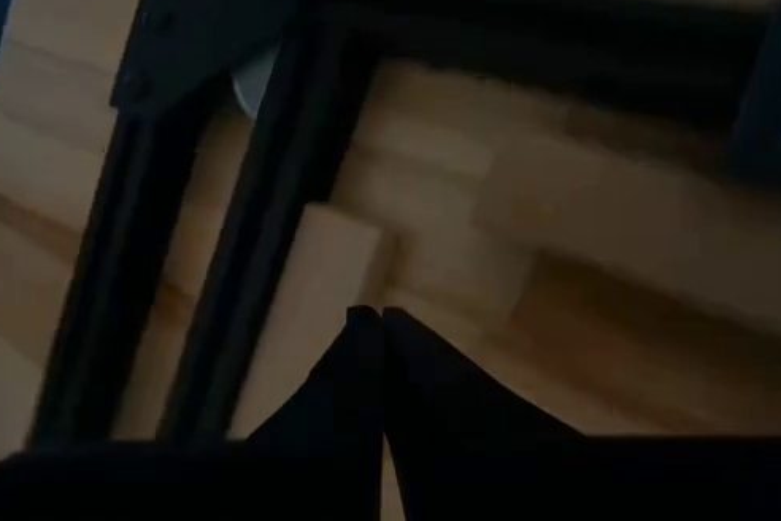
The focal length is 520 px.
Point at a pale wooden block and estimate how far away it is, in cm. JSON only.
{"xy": [737, 250], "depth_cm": 9.7}
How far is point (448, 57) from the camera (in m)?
0.128
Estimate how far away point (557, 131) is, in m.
0.126
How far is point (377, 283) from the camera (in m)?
0.139
